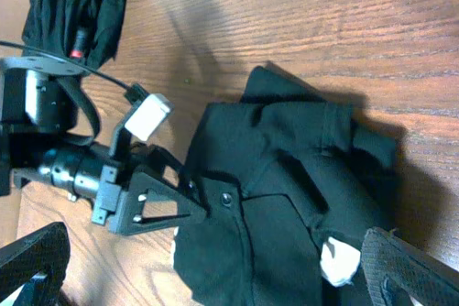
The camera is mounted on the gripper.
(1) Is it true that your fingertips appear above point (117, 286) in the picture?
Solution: yes
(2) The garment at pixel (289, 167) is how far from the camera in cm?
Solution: 24.2cm
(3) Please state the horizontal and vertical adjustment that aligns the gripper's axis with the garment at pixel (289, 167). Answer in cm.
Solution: right by 5.8cm, down by 5.0cm
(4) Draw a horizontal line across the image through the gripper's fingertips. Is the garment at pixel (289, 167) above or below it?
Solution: above
